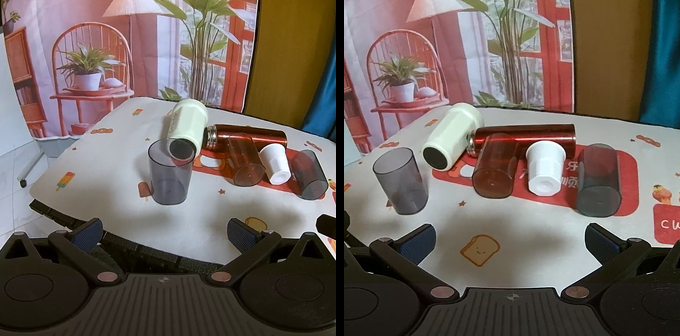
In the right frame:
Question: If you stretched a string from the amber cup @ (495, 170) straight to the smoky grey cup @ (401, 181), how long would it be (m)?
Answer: approx 0.139 m

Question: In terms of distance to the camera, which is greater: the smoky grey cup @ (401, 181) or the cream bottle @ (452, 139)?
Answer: That's the cream bottle.

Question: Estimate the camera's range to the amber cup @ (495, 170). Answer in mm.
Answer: Approximately 327 mm.

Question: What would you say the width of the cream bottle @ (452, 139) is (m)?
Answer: I'd say 0.077 m.

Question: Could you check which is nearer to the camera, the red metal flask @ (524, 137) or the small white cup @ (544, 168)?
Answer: It looks like the small white cup is nearer.

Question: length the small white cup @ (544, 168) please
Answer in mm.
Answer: close to 86 mm

